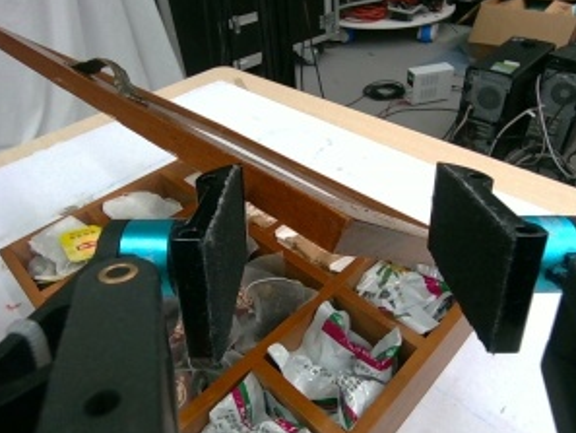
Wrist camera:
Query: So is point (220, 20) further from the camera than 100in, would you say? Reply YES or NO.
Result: NO
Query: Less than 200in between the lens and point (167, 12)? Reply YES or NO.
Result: YES
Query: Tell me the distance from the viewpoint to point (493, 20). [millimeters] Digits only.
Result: 2151
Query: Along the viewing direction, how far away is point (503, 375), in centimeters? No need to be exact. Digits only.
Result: 25
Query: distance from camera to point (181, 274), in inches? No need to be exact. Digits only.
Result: 3
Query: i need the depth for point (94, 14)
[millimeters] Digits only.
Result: 1525
